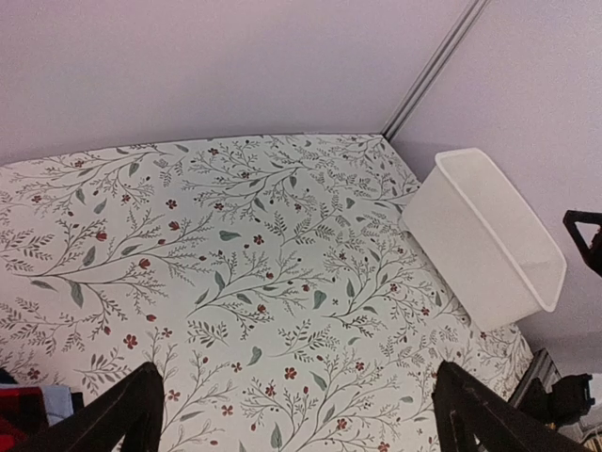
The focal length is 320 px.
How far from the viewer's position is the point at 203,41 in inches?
16.52

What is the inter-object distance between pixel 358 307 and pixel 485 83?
605mm

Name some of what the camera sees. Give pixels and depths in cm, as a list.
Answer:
- white plastic basket (489, 235): 44.5 cm

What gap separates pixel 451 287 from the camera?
21.51 inches

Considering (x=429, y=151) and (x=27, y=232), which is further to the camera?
(x=429, y=151)

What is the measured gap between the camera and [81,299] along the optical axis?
12.55 inches

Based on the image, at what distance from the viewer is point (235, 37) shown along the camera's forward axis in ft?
1.439

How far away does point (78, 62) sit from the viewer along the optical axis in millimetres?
335

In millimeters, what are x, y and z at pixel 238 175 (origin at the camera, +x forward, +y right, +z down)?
(543, -103, -79)

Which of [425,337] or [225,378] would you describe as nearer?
[225,378]

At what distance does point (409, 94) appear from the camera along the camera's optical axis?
2.567 feet

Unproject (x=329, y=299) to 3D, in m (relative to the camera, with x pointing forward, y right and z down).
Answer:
(0.462, 0.047, 0.115)

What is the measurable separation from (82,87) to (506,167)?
0.850m

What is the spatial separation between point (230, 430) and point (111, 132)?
1.559 ft

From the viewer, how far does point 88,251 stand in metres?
0.358

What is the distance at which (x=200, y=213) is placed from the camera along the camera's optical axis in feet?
1.529

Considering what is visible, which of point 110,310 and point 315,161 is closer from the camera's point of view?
point 110,310

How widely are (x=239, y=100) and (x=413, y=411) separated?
1.944 ft
